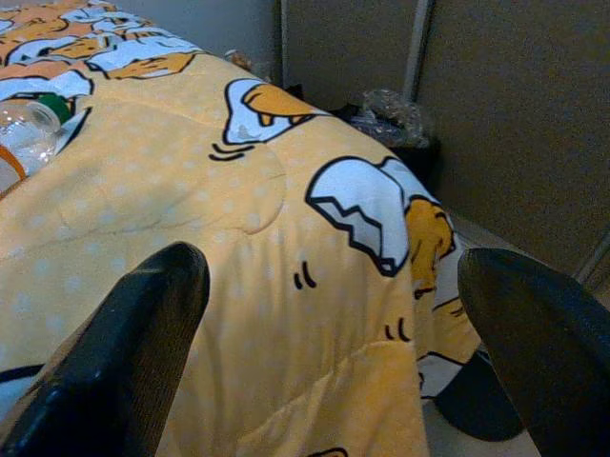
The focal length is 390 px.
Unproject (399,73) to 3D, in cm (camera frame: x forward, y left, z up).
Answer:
(105.0, -26.0, 41.4)

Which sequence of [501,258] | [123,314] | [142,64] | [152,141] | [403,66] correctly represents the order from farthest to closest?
[403,66]
[142,64]
[152,141]
[501,258]
[123,314]

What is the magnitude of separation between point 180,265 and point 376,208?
27.0 cm

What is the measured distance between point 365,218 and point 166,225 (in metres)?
0.162

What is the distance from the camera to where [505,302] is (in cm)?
8.4

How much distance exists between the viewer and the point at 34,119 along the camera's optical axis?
13.76 inches

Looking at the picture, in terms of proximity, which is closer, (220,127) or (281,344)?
(281,344)

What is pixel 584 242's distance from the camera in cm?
87.8

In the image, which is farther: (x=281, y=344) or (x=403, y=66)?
(x=403, y=66)

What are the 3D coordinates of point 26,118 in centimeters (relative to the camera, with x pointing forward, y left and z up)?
(34.7, 25.2, 9.6)

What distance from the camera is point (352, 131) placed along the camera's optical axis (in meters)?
0.411

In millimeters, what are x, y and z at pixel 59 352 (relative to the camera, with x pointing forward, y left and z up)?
(61, 39, -20)

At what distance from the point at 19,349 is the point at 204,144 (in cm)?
21.3

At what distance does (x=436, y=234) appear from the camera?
0.420 metres

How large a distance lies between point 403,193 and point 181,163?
0.204 metres

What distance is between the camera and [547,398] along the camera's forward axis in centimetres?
7.3

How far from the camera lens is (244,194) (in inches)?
12.33

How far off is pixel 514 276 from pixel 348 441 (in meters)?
0.389

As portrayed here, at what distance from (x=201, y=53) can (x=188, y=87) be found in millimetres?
146

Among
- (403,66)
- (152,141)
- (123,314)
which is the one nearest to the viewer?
(123,314)

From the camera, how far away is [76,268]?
255 mm

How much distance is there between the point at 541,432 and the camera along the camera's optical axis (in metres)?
0.075

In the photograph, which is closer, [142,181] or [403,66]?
[142,181]
